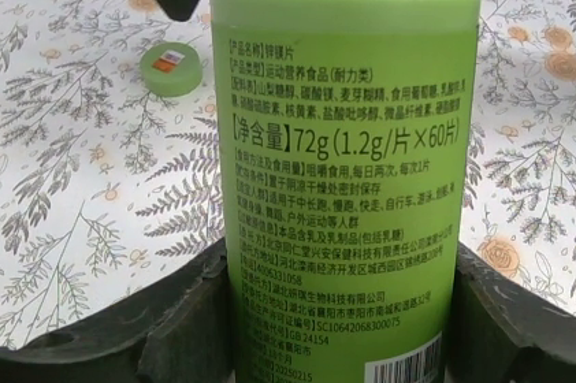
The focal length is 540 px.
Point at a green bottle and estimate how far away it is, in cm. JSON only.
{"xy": [346, 11], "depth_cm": 7.8}
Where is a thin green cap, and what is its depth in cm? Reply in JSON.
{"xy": [170, 63], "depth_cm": 44.6}
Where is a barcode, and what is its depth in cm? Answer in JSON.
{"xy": [394, 378], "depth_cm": 10.3}
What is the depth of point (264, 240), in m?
0.095
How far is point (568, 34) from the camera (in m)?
0.523
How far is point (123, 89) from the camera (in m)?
0.451
